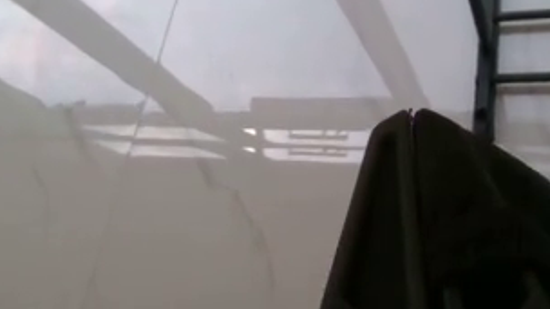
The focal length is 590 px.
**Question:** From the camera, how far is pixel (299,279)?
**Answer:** Roughly 117.7 centimeters.

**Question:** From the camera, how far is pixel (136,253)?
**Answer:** Roughly 132.8 centimeters.

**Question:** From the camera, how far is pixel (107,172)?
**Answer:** Roughly 143.0 centimeters.

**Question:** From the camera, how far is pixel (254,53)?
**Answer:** Roughly 135.6 centimeters.

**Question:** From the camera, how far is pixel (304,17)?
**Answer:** Roughly 132.6 centimeters.

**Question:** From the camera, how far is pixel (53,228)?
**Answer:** Roughly 141.6 centimeters.

